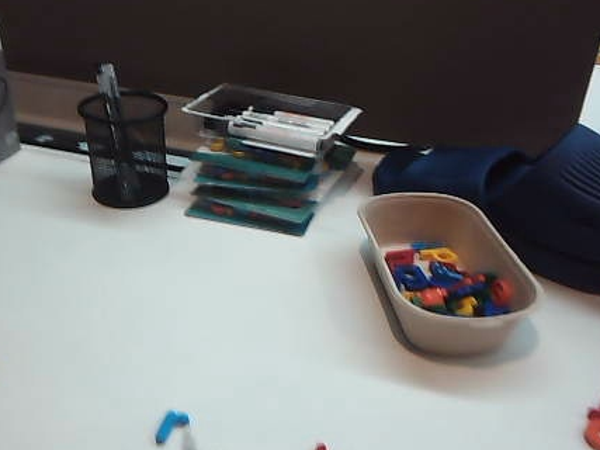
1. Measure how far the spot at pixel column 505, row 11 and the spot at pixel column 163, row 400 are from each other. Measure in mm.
516
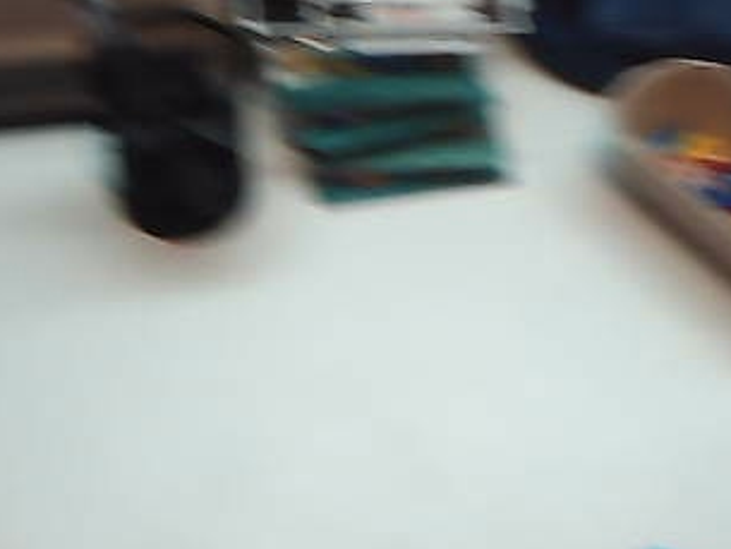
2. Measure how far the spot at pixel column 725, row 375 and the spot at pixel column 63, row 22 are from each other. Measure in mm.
485
